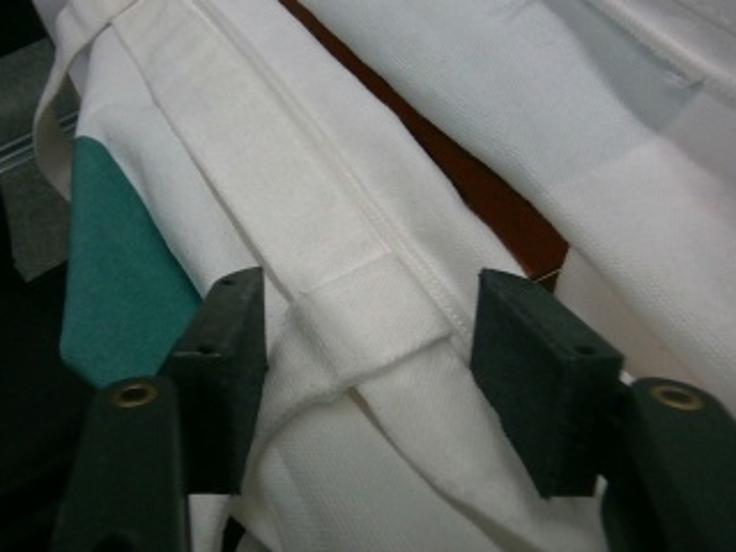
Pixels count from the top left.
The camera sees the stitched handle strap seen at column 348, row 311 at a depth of 0.125 m.
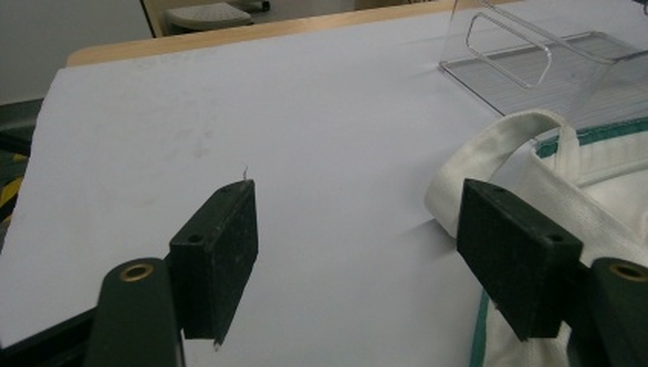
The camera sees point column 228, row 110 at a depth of 0.294 m.
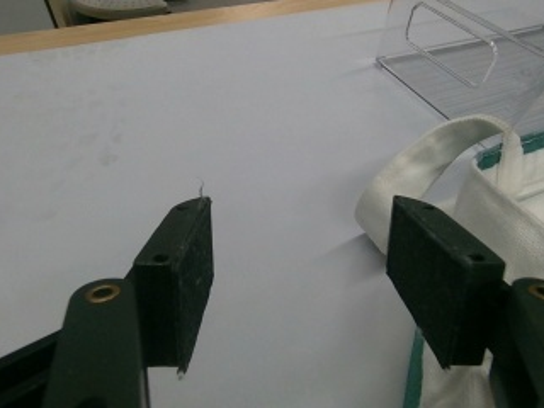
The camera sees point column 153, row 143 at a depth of 0.264 m.
